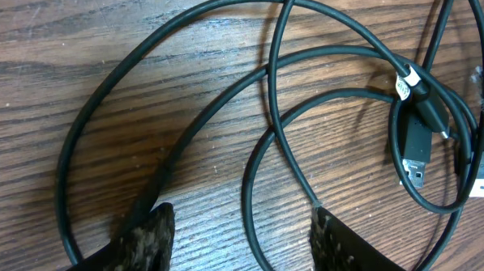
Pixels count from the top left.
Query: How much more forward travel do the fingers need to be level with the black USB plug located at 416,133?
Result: 47 millimeters
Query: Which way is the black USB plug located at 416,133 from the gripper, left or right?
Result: right
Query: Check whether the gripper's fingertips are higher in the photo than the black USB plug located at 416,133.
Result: no
